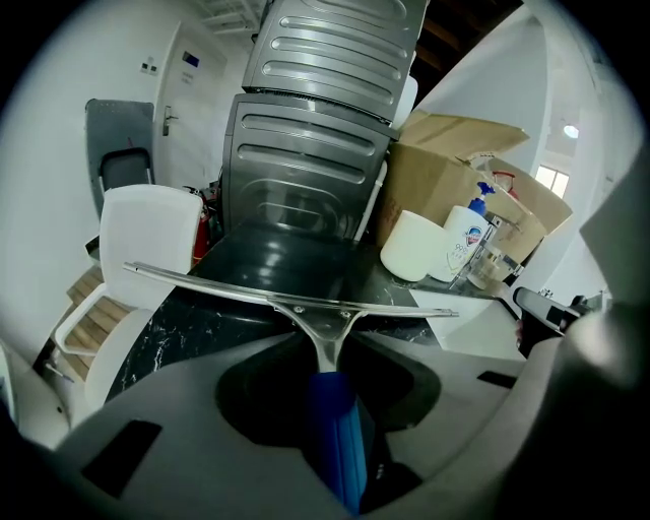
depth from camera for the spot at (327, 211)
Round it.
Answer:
54 cm
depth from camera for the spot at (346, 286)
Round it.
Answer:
19 cm
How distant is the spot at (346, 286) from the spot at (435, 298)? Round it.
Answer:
17 cm
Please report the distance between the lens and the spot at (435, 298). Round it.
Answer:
23 cm
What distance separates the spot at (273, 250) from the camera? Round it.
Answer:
21 cm
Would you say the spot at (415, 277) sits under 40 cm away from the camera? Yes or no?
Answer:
Yes
